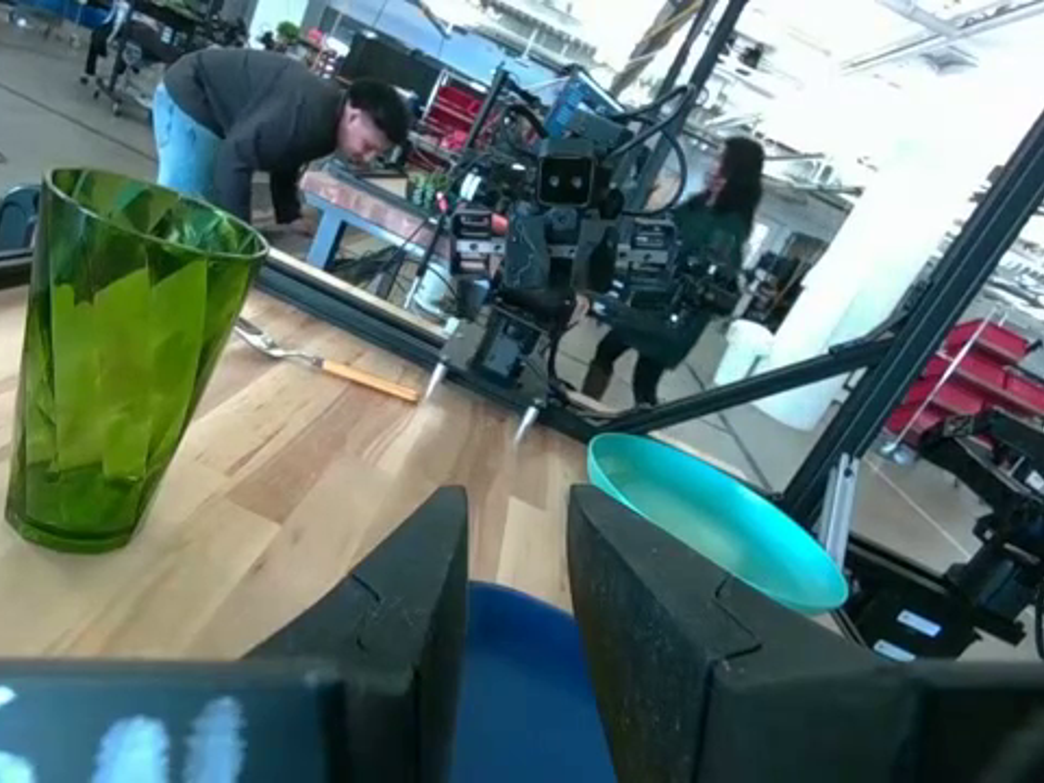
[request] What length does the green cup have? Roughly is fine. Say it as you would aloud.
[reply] Seventeen centimetres.
